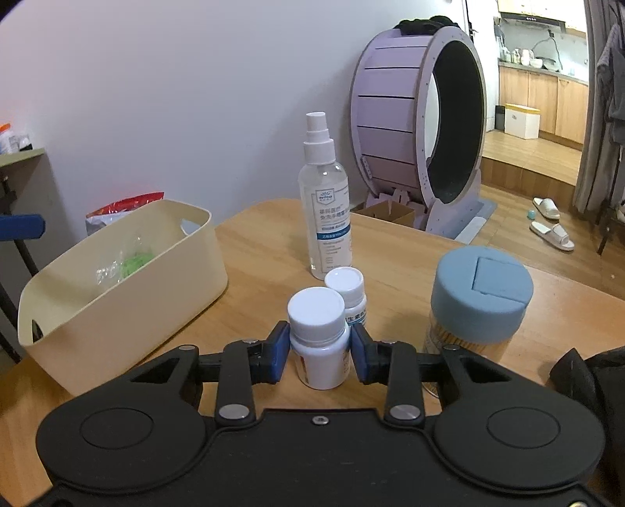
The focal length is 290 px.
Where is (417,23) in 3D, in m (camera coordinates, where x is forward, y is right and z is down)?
(0.873, 0.411, -0.984)

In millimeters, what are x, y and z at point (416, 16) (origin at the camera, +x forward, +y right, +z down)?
(1152, 550, -1368)

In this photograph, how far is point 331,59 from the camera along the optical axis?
0.945 m

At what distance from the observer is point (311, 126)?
19.4 centimetres

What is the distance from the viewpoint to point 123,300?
16.3 centimetres

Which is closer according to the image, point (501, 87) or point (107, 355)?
point (107, 355)

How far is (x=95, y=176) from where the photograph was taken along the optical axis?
581 mm

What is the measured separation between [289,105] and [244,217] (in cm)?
72.4

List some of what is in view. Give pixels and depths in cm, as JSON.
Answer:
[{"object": "blue-lidded jar", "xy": [478, 307], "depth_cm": 10.6}, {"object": "worktop", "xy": [265, 242], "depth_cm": 32.3}, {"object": "spray bottle", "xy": [326, 218], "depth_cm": 21.9}]

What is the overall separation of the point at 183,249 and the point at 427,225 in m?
1.003

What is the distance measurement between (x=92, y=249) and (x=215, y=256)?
15.6 centimetres

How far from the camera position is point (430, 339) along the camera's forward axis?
0.464ft

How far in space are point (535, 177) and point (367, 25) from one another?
1356mm

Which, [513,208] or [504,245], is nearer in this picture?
[504,245]

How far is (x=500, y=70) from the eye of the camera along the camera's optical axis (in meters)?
2.250

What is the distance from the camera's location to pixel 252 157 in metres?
0.912

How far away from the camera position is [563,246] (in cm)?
100.4

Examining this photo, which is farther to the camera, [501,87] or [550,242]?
[501,87]
